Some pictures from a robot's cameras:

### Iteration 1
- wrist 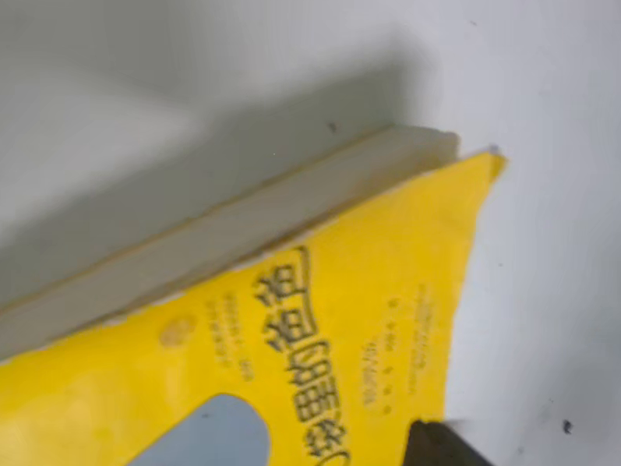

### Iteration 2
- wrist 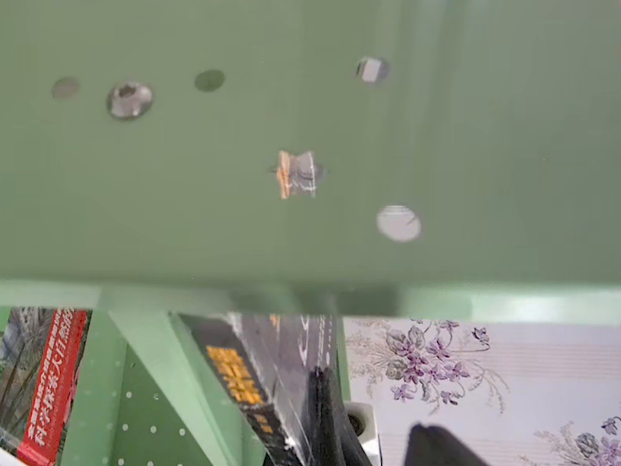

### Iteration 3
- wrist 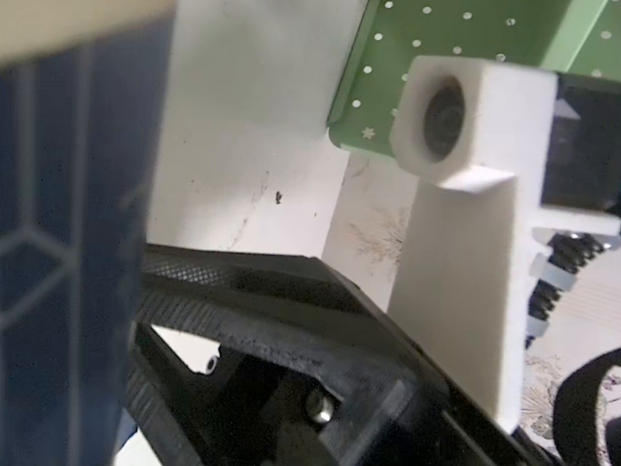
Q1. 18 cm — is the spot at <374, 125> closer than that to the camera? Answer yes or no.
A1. No

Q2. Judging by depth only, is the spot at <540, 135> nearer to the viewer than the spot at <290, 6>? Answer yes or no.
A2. Yes

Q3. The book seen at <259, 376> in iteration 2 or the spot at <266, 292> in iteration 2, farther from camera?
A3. The book seen at <259, 376> in iteration 2

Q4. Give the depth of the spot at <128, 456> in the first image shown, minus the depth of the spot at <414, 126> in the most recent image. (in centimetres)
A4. -4.9 cm

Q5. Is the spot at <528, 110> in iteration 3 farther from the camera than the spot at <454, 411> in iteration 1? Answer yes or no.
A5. No

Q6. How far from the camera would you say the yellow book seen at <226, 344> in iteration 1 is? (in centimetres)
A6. 13.6 cm

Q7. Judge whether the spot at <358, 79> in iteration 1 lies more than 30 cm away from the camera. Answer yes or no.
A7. No

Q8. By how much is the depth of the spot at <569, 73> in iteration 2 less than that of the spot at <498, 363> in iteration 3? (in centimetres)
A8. 6.8 cm

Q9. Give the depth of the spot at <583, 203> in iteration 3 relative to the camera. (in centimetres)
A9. 17.0 cm

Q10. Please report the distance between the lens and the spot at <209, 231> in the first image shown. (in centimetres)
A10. 13.6 cm

